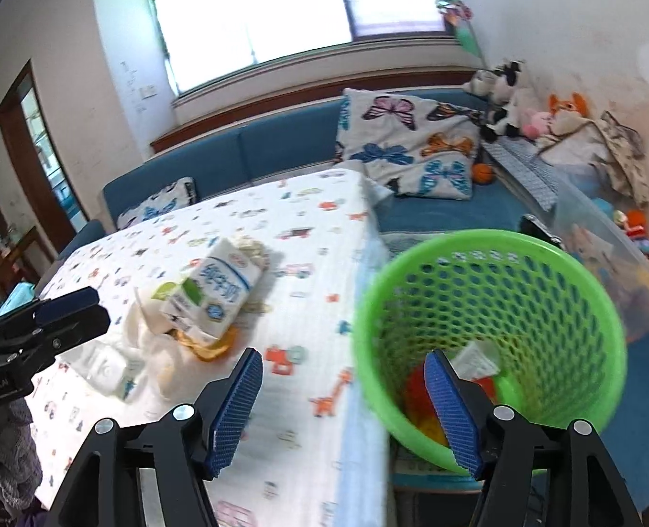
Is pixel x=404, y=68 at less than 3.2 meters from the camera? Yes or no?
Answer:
Yes
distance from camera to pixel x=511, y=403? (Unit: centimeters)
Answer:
35.4 centimeters
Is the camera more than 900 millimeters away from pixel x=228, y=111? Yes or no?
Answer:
Yes
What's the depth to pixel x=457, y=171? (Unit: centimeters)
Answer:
98.7 centimeters
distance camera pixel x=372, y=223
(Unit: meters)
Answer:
0.432 meters
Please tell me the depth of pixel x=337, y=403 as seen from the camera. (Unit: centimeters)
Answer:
21.7 centimeters
